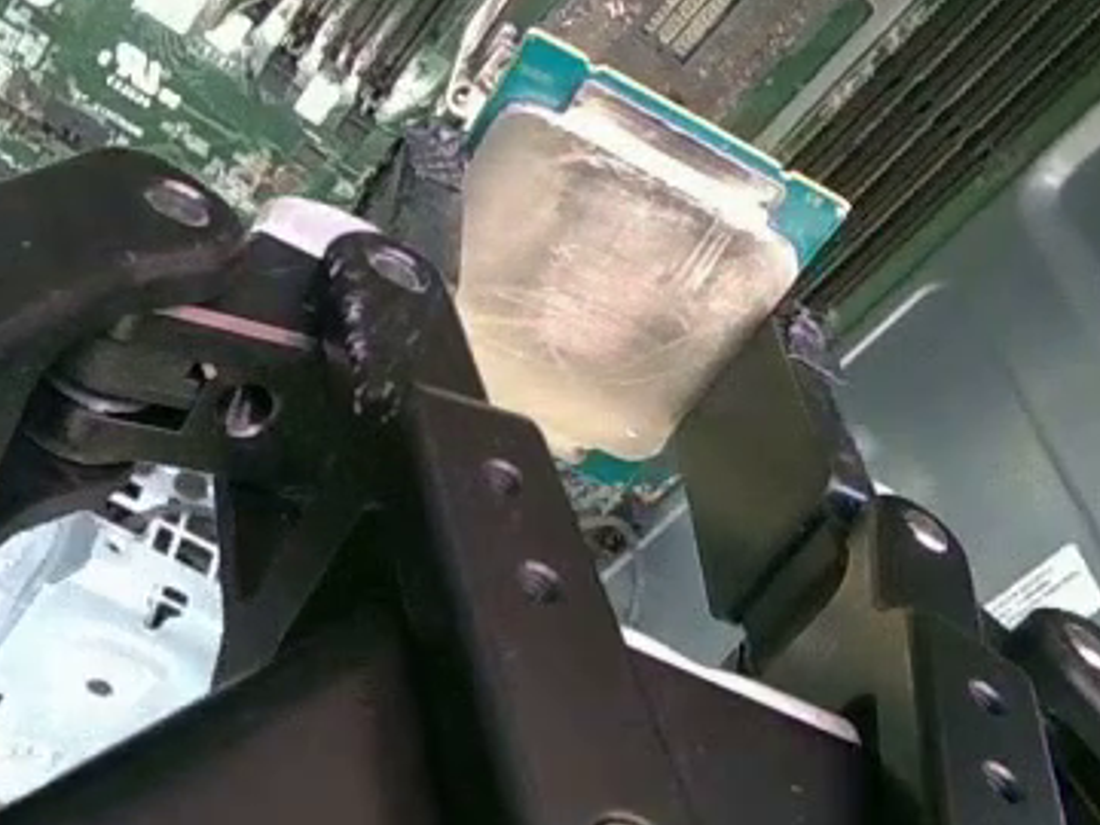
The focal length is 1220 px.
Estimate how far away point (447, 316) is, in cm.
11.0
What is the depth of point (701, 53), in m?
0.275
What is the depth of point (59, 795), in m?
0.060
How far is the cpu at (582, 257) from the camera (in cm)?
15.1
